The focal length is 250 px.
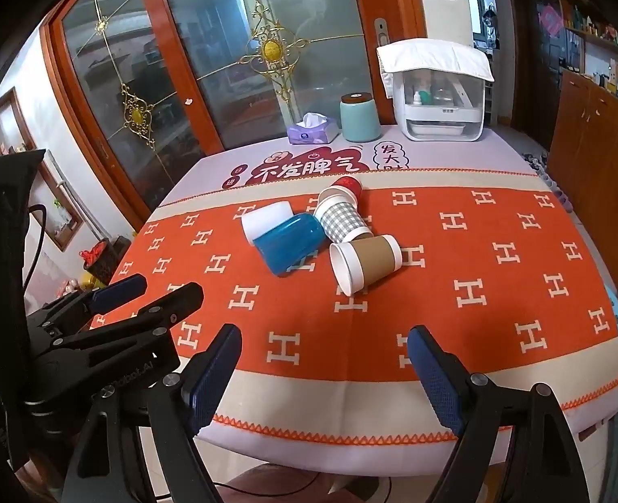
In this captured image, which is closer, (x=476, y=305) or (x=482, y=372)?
(x=482, y=372)

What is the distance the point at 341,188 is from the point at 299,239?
117 mm

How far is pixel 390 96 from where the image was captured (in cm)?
67.1

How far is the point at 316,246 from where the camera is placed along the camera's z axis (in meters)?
0.412

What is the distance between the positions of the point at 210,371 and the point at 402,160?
2.065ft

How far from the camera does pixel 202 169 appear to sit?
0.858 metres

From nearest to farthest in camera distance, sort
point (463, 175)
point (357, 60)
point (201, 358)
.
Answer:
point (201, 358) → point (463, 175) → point (357, 60)

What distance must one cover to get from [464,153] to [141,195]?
158.7cm

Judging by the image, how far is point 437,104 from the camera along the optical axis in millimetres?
530

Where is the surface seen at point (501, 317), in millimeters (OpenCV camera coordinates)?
(271, 90, 263)

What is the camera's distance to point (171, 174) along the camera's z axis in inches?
44.61

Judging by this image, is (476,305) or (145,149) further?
(145,149)

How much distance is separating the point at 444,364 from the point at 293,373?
0.848 ft

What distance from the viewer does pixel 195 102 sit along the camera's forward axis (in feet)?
2.524

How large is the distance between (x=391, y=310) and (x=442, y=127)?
0.578 meters

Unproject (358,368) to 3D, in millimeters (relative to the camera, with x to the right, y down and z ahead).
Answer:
(61, 145, 282)

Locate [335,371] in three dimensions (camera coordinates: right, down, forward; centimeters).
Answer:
(3.2, 15.1, 28.7)

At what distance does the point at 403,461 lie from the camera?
0.188m

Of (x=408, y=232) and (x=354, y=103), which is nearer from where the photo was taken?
(x=408, y=232)

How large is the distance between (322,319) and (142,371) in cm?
28.0

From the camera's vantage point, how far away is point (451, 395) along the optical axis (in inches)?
2.57

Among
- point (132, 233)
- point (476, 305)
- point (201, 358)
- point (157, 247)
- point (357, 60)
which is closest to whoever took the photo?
point (201, 358)

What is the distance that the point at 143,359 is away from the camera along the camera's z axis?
0.274ft
